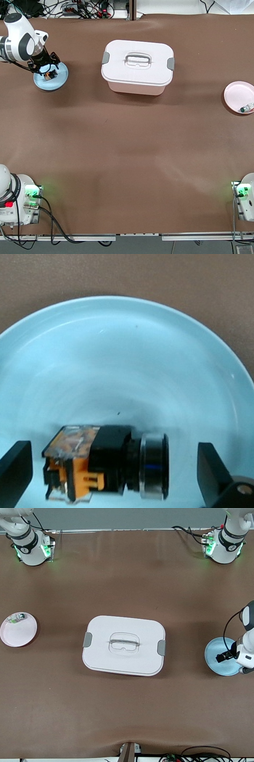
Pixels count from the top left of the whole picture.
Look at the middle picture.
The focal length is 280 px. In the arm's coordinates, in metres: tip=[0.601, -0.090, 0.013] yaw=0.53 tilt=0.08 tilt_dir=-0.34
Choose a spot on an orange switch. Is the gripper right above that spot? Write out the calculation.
Orange switch: pixel (105, 462)
Spot straight below the gripper: (114, 457)
Offset right in the image ≈ -0.005 m
Offset up in the image ≈ 0.006 m
Image right, in the arm's axes = (cos(yaw), sin(yaw)) = (cos(0.53), sin(0.53)) = (0.863, 0.506)
Image up, in the arm's axes = (-sin(yaw), cos(yaw)) = (-0.506, 0.863)
Move = offset right × image right + offset up × image up = -0.005 × (0.863, 0.506) + 0.006 × (-0.506, 0.863) = (-0.007, 0.003) m
Goal = tip + move = (0.601, -0.090) + (-0.007, 0.003) = (0.594, -0.087) m
Length of the move = √((-0.007)² + 0.003²) = 0.008 m
Lined up (within 0.02 m)? 0.008 < 0.02, so yes
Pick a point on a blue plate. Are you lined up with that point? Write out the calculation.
Blue plate: pixel (108, 355)
Spot straight below the gripper: (114, 457)
Offset right in the image ≈ -0.002 m
Offset up in the image ≈ 0.058 m
Image right, in the arm's axes = (cos(yaw), sin(yaw)) = (cos(0.53), sin(0.53)) = (0.863, 0.506)
Image up, in the arm's axes = (-sin(yaw), cos(yaw)) = (-0.506, 0.863)
Move = offset right × image right + offset up × image up = -0.002 × (0.863, 0.506) + 0.058 × (-0.506, 0.863) = (-0.031, 0.049) m
Goal = tip + move = (0.601, -0.090) + (-0.031, 0.049) = (0.570, -0.041) m
Length of the move = √((-0.031)² + 0.049²) = 0.058 m
Lined up (within 0.02 m)? 0.058 ≥ 0.02, so no
